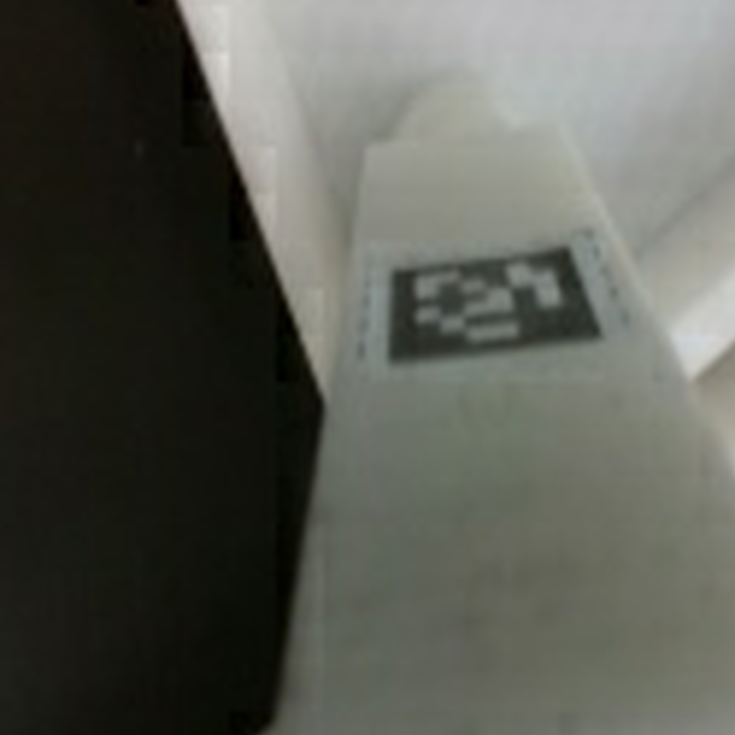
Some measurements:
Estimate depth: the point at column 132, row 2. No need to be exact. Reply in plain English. The point at column 132, row 2 appears at a camera distance of 17 centimetres.
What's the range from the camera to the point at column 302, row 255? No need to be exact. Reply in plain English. The depth of the point at column 302, row 255 is 15 centimetres.
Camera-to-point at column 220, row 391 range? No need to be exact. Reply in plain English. In camera coordinates, the point at column 220, row 391 has a depth of 18 centimetres.
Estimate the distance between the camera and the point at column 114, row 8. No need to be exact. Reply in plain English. As far as I can tell, the point at column 114, row 8 is 17 centimetres from the camera.
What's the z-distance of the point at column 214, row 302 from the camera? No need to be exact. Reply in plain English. The point at column 214, row 302 has a depth from the camera of 18 centimetres.
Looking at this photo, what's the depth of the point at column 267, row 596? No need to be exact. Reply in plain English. As far as I can tell, the point at column 267, row 596 is 19 centimetres from the camera.
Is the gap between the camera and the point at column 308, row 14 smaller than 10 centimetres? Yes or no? No
